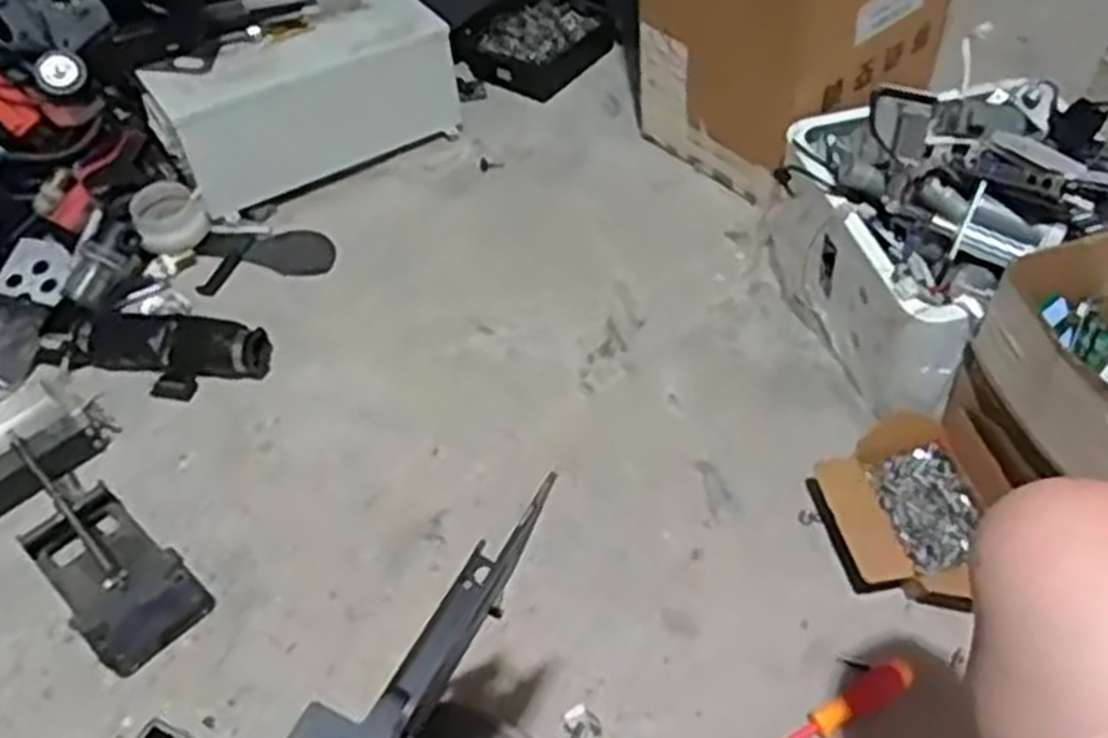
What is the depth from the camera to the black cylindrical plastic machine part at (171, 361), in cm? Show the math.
Edge pixels: (69, 355), (271, 359)
Real span across the line of sight ≈ 25.7 cm
Span in pixels = √((271 − 69)² + (359 − 355)²) = 202 px
Focal length ≈ 970 px
Distance from the camera = focal length × real span / span in pixels = 970 × 25.7 / 202 = 123.4 cm
